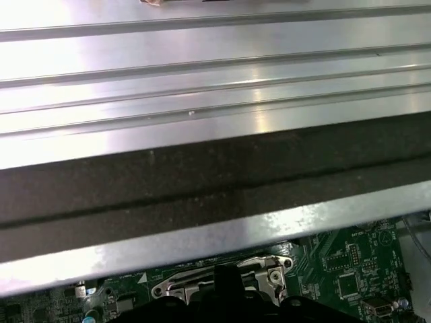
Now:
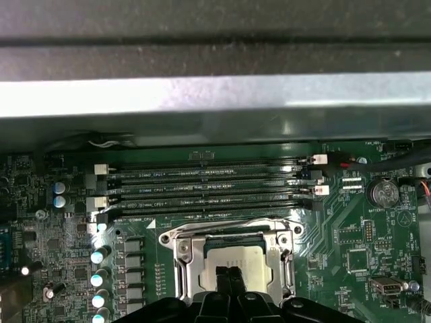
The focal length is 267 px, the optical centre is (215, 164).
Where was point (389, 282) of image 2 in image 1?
[380, 303]
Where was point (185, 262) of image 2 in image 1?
hidden
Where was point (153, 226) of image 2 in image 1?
[145, 280]
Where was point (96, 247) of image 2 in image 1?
[87, 310]
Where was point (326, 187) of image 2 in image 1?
hidden
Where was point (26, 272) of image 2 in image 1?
out of view
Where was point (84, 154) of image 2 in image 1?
hidden
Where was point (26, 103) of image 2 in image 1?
[20, 280]
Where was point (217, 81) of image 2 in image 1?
[202, 230]
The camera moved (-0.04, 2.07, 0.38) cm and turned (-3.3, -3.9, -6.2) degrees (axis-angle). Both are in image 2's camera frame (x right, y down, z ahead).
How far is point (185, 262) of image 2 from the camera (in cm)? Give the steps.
Match in image 1: hidden, so can't triangulate
Depth by eye ≈ 18.1 cm
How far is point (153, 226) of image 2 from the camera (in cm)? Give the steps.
Match in image 1: (145, 280)
Lens distortion: small
Corrected for the turn = (145, 280) rotated by (3.3, 3.9, 6.2) degrees = (155, 254)
Shift in y = 254 − 226 = 28 px
Pixels from centre = 254 − 164 = 90 px
Depth = (focal length × move down − pixels from centre × move ahead) / shift = (267 × 2.07 − 90 × 0.38) / 28 = (552.69 − 34.2) / 28 = 518.49 / 28 = 18.5 cm
